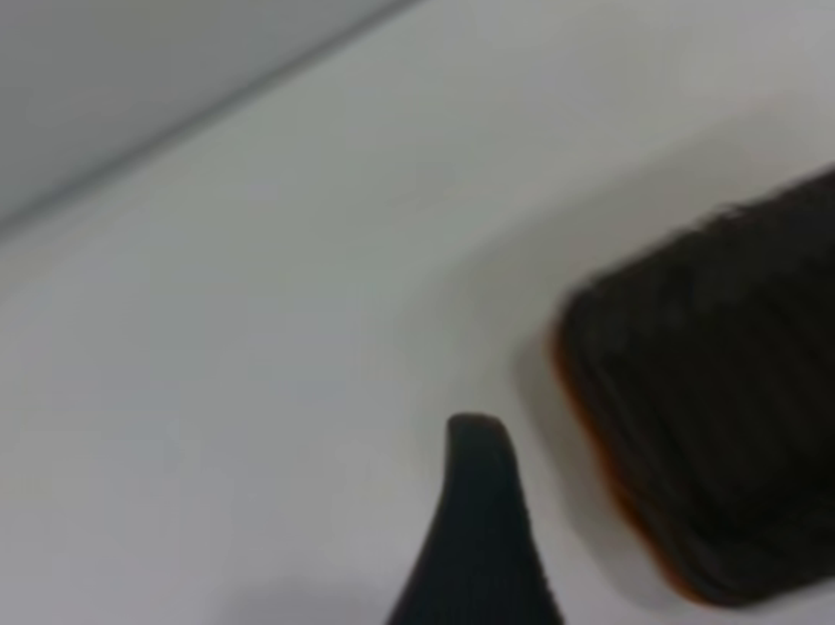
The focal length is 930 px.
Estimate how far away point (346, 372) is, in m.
0.66
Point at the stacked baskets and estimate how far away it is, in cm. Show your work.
Position in the image: (713, 410)
Edge pixels: (695, 226), (695, 592)
Size in the image = 592 − 226 = 366 px
Actual size ≈ 21.3 cm
Distance = focal length × actual size / size in the image = 930 × 21.3 / 366 = 54.1 cm
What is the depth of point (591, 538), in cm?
62.0
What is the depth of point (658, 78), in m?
0.73
